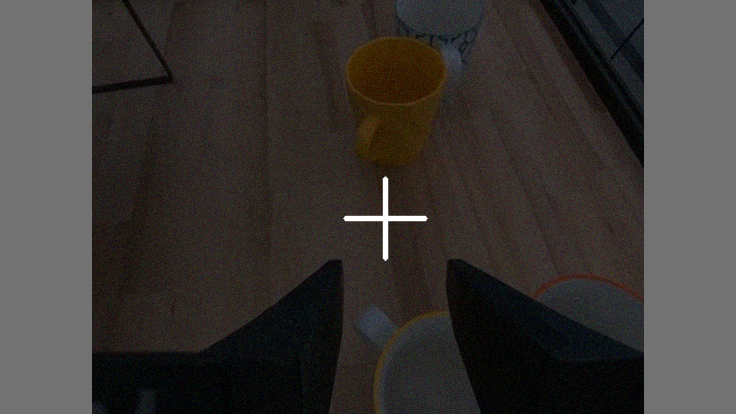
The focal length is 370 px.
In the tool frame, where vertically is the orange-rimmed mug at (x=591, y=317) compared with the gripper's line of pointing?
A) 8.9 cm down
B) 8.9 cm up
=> A) 8.9 cm down
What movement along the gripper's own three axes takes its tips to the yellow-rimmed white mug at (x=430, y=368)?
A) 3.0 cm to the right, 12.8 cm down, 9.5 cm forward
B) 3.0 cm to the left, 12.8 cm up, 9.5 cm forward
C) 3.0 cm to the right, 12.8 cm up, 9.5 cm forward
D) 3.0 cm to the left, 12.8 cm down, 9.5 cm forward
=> A) 3.0 cm to the right, 12.8 cm down, 9.5 cm forward
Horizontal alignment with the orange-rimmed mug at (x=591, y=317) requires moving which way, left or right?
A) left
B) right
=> B) right
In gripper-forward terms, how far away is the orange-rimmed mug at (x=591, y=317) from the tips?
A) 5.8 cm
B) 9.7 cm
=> B) 9.7 cm
